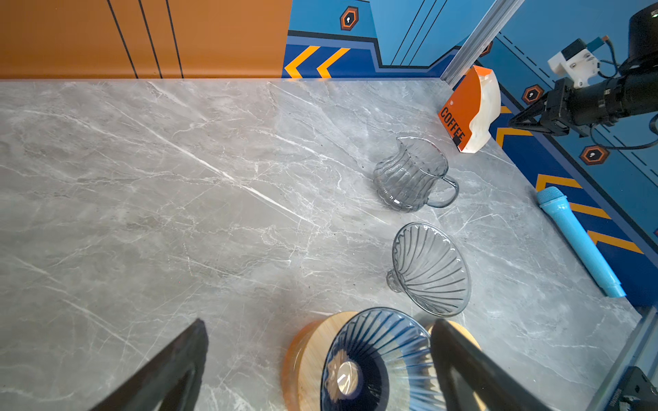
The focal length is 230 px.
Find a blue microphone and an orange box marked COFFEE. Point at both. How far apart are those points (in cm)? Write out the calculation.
Blue microphone: at (576, 238), depth ≈ 50.5 cm
Orange box marked COFFEE: at (463, 106), depth ≈ 55.4 cm
Gap in the image plane ≈ 36.2 cm
Depth gap = 55.4 - 50.5 = 4.9 cm
Total distance = √(gap in the image plane² + depth gap²) = √(36.2² + 4.9²) = 36.5 cm
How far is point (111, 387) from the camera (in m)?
0.22
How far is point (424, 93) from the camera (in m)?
0.66
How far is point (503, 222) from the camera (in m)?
0.50
